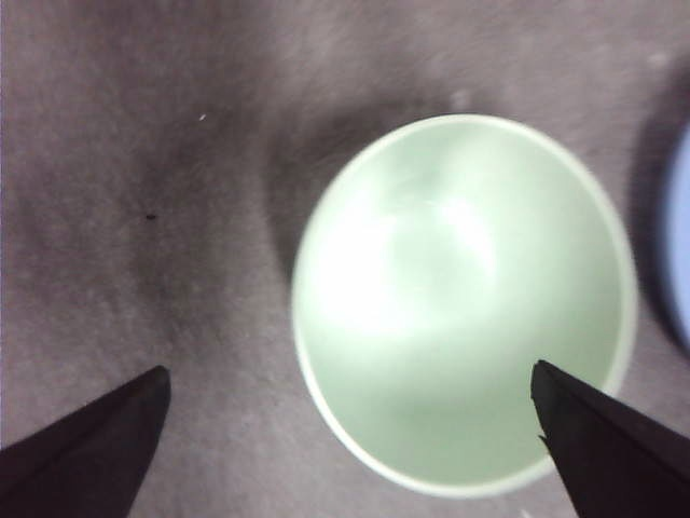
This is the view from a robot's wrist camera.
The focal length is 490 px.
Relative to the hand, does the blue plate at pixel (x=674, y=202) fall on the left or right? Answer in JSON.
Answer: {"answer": "right"}
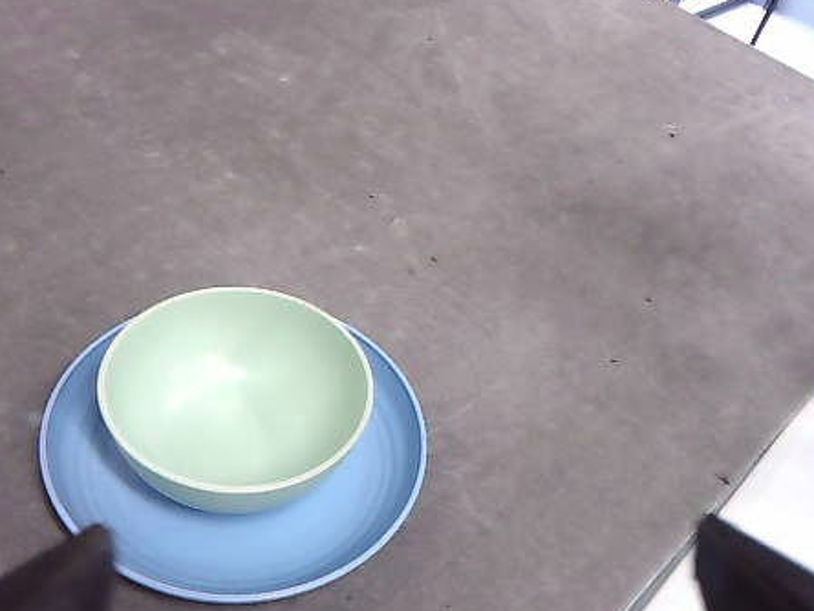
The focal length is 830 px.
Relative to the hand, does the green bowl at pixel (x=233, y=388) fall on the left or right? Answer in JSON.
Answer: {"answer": "left"}
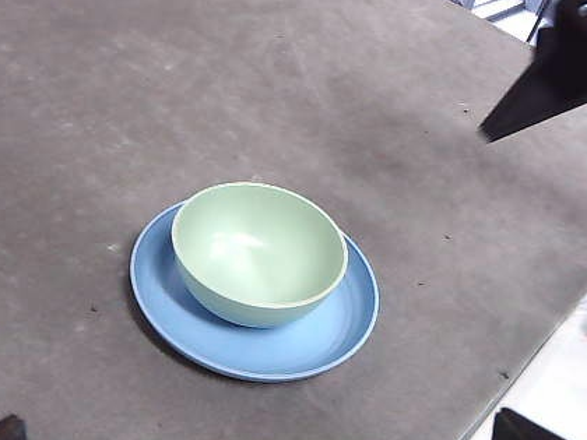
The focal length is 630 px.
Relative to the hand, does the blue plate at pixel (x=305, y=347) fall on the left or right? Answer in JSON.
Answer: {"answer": "right"}
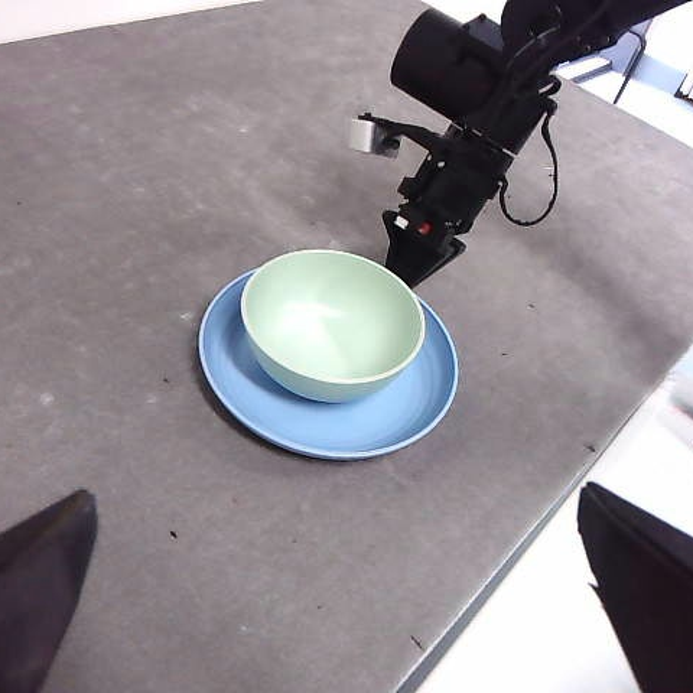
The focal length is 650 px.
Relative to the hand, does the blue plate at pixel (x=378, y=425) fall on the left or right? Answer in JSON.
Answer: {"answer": "right"}
